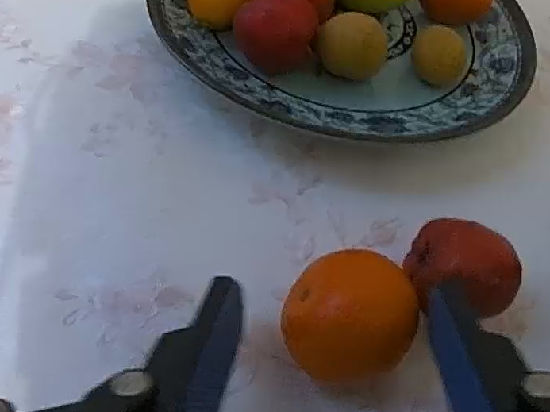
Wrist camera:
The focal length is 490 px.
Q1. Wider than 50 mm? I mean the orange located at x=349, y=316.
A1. No.

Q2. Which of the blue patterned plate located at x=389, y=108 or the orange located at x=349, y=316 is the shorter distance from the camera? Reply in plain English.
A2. Comparing the blue patterned plate located at x=389, y=108 with the orange located at x=349, y=316, the nearer to the camera is the orange.

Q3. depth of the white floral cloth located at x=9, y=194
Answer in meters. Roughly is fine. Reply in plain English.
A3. The distance between the lens and the white floral cloth located at x=9, y=194 is 0.14 m.

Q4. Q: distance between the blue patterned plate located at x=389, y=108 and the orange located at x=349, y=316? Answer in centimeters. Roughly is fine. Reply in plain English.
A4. The distance from the blue patterned plate located at x=389, y=108 to the orange located at x=349, y=316 is 10 cm.

